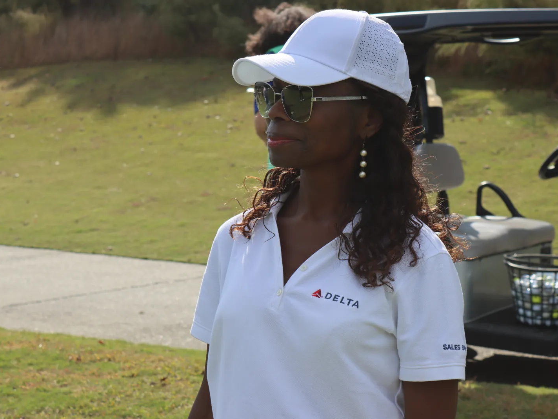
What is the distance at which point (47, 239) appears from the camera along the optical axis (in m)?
19.2

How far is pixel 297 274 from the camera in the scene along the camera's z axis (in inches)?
124

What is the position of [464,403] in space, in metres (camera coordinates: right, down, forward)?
(0.98, 1.02, 8.17)

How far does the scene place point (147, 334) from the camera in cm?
1114

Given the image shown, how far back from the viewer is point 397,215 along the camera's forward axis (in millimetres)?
3225

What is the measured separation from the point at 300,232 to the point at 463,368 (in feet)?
2.00

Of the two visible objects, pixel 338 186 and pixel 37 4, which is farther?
pixel 37 4

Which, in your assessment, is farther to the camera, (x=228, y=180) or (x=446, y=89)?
(x=446, y=89)

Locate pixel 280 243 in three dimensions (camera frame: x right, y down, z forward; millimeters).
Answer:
(3, 74, 3414)

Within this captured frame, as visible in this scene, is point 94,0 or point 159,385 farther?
point 94,0

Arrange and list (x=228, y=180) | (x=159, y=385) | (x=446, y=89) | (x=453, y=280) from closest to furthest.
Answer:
(x=453, y=280), (x=159, y=385), (x=228, y=180), (x=446, y=89)

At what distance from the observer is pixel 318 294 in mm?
3082

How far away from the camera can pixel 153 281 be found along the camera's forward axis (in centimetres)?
1481

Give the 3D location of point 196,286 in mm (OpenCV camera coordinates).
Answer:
(-766, 711, 14402)

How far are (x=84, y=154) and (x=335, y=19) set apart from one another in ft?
92.8

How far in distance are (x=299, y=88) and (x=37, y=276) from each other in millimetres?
12123

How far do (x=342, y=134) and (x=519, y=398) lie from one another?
5.25 metres

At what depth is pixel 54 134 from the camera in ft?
114

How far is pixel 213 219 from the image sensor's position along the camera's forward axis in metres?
21.7

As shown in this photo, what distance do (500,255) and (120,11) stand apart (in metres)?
41.1

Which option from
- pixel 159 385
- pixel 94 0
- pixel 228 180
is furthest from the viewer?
pixel 94 0

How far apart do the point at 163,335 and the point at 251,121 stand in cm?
2299

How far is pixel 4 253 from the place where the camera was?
17655 millimetres
